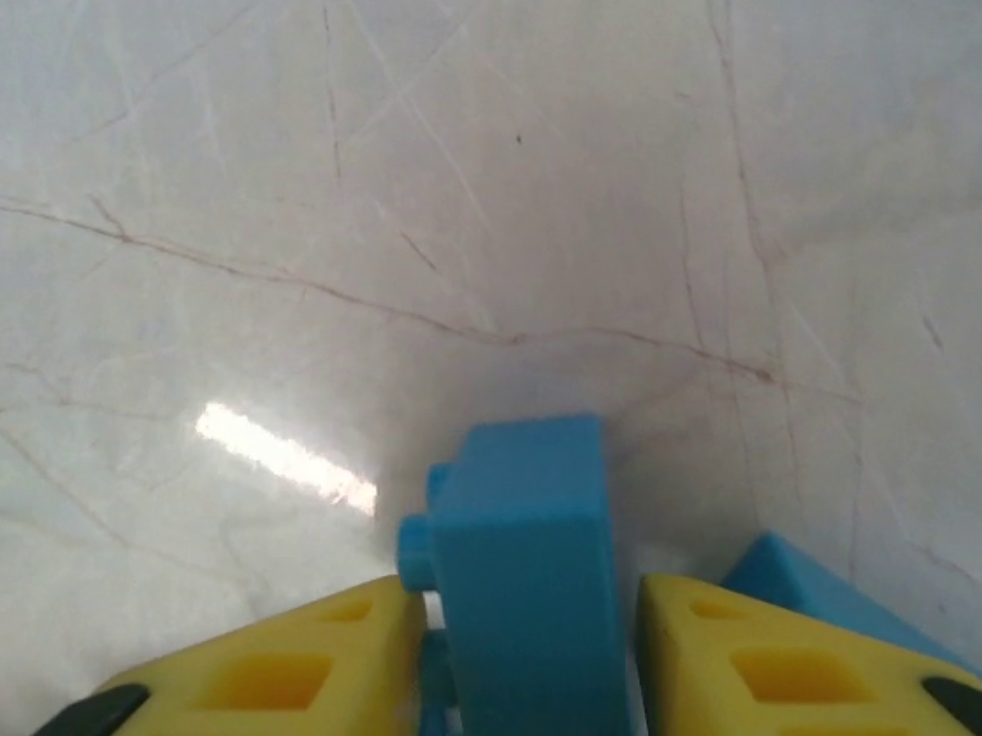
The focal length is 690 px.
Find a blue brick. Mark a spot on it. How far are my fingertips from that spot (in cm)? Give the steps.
Where the fingertips would meet: at (529, 610), depth ≈ 9.3 cm
Blue brick: at (519, 524), depth ≈ 7.1 cm
Ahead = object depth - fingertip depth = 7.1 - 9.3 = -2.2 cm
Right of the fingertips ≈ -0.1 cm
Down from the fingertips ≈ -1.7 cm
Distance = √(ahead² + right² + down²) = √((-2.2)² + (-0.1)² + (-1.7)²) = 2.8 cm
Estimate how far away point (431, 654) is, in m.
0.087
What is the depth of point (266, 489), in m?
0.109
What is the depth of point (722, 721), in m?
0.057
